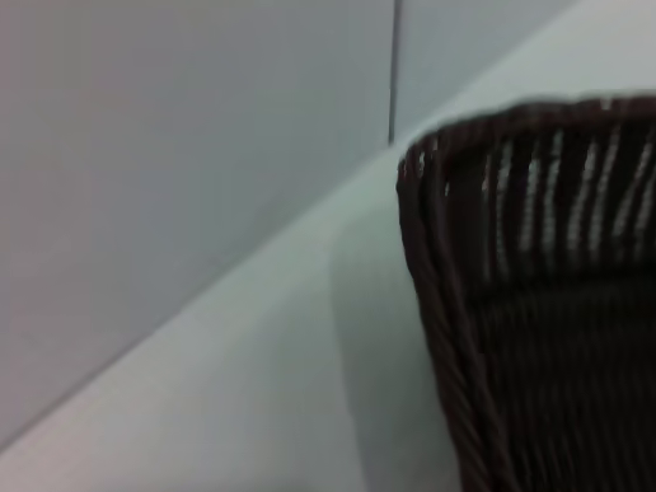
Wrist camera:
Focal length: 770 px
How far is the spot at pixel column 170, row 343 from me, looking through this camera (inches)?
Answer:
15.2 inches
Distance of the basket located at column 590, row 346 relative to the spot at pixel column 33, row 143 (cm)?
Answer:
27.3 centimetres
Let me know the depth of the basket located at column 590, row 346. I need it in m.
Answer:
0.385 metres
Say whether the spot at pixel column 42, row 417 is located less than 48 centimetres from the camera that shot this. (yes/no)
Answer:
yes
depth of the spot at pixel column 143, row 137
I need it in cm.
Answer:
29.7 centimetres
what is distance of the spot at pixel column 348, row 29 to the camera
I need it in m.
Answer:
0.352 metres
